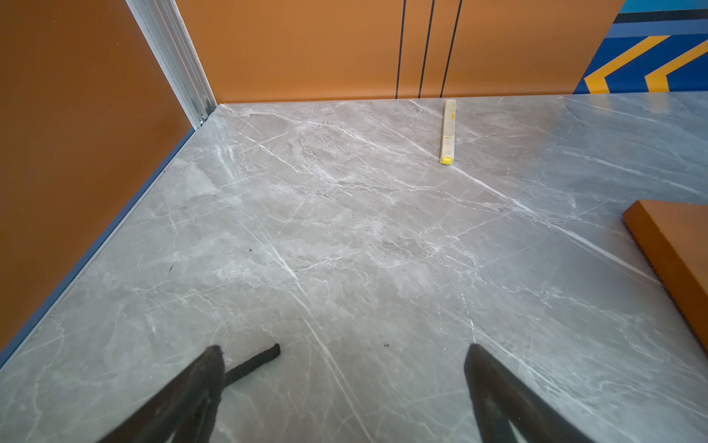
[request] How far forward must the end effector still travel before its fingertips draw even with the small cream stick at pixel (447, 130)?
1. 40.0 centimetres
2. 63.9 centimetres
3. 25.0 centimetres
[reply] 3.
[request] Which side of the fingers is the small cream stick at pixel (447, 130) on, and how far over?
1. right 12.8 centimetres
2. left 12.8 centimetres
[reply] 1.
